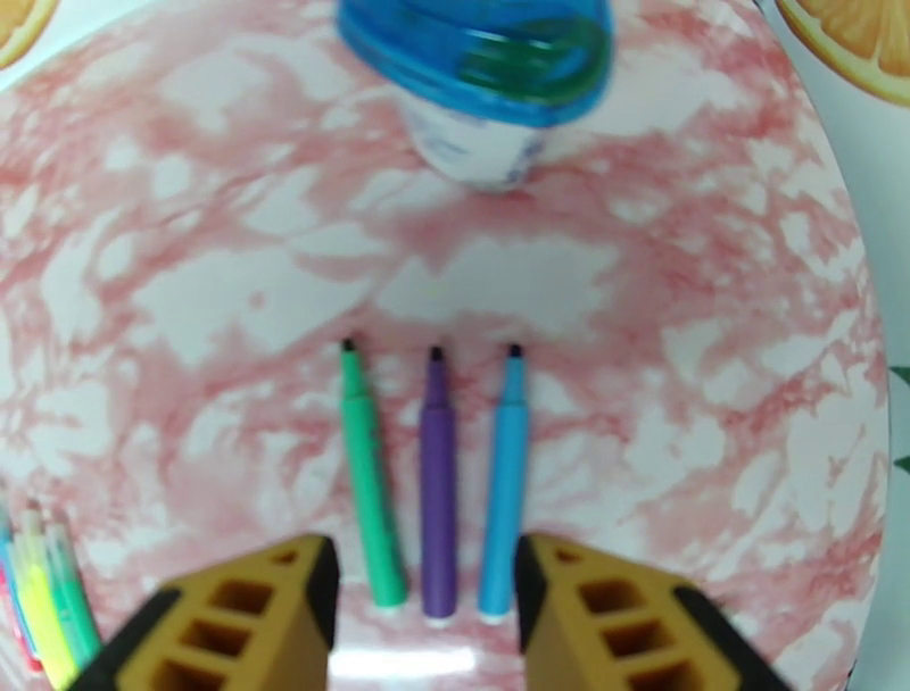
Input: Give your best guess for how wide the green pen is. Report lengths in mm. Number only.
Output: 15
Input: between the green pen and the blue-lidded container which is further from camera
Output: green pen
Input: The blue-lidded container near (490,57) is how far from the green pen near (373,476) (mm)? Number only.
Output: 159
